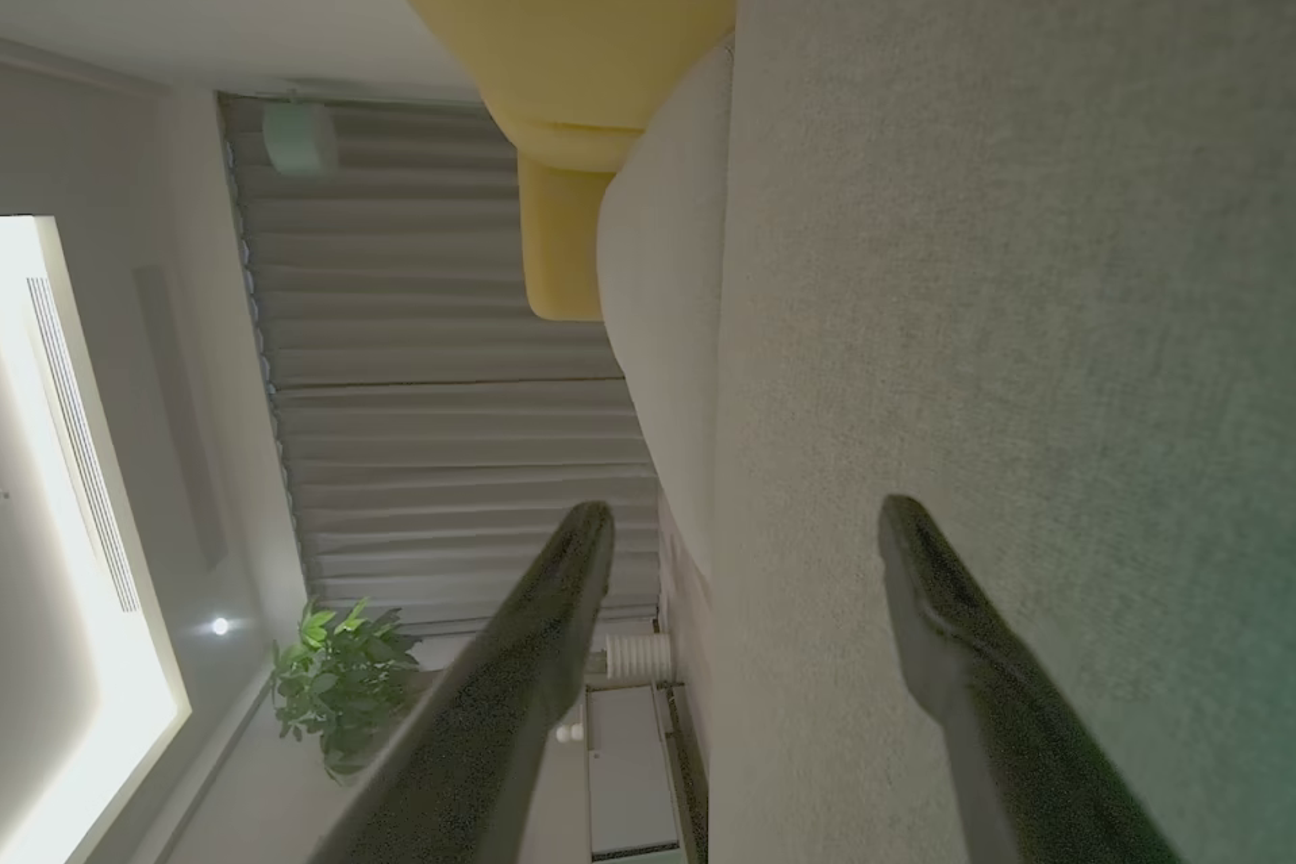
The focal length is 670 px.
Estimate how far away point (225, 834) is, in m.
2.726
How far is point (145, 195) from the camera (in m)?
2.879
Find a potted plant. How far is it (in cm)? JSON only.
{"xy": [338, 683], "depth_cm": 299.6}
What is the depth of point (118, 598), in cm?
267.7
